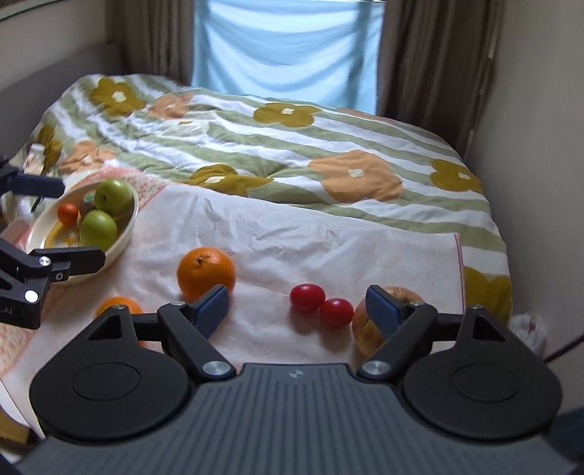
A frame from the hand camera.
### Guess how far the red tomato at (x=307, y=297) is from the lens.
[A] 417 mm [B] 256 mm
[B] 256 mm

### the red tomato at (x=307, y=297) broader than 20 mm
[A] Yes [B] No
[A] Yes

### Give the depth of the green apple at (x=98, y=230) relative to the camera.
[A] 638 mm [B] 259 mm [C] 406 mm
[B] 259 mm

